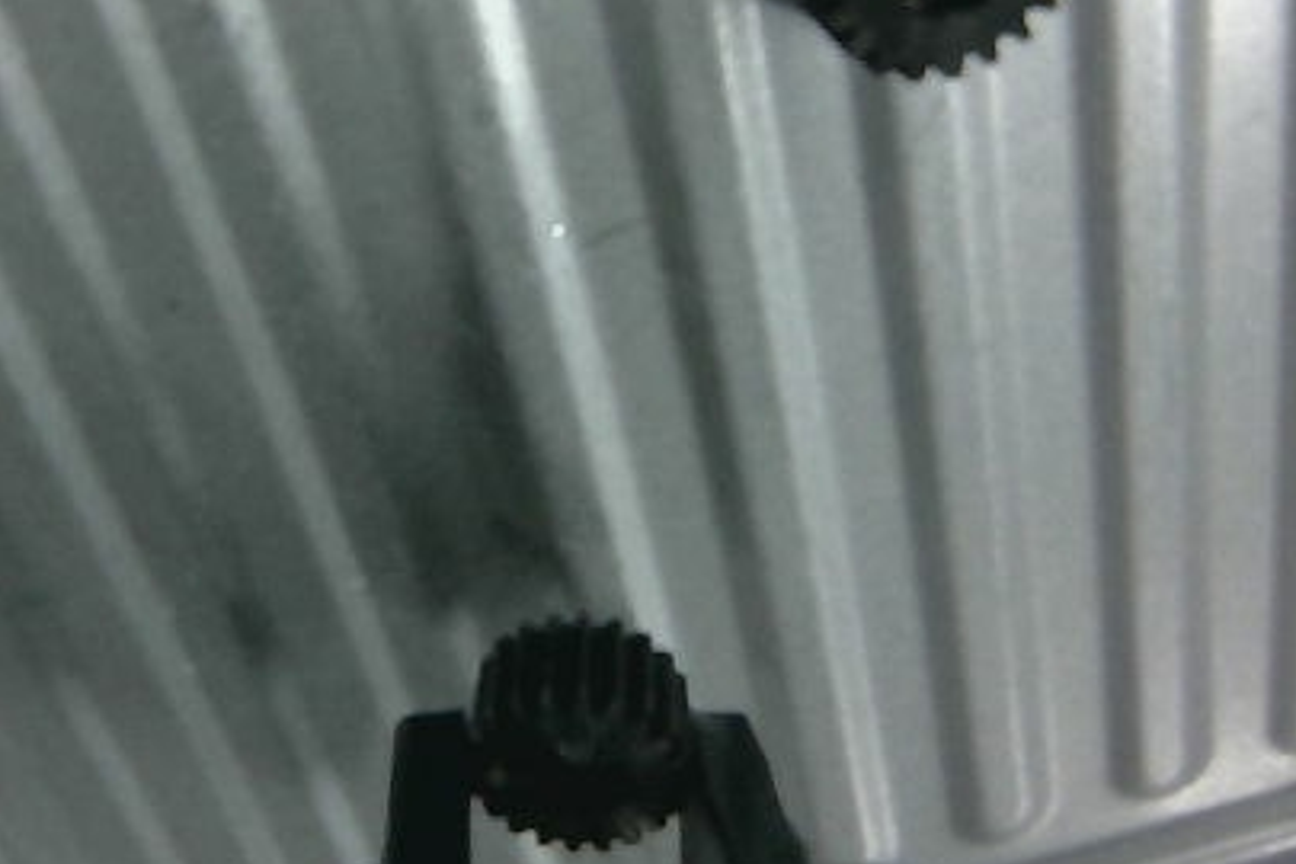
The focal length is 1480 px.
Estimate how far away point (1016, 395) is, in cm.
15.2
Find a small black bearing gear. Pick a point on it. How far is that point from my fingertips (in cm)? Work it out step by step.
Where the fingertips would meet: at (576, 815), depth ≈ 16.0 cm
Small black bearing gear: at (580, 718), depth ≈ 14.2 cm
Ahead = object depth - fingertip depth = 14.2 - 16.0 = -1.8 cm
Right of the fingertips ≈ -0.1 cm
Down from the fingertips ≈ -1.6 cm
Distance = √(ahead² + right² + down²) = √((-1.8)² + (-0.1)² + (-1.6)²) = 2.4 cm
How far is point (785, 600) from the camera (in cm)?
16.1
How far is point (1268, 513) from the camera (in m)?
0.164
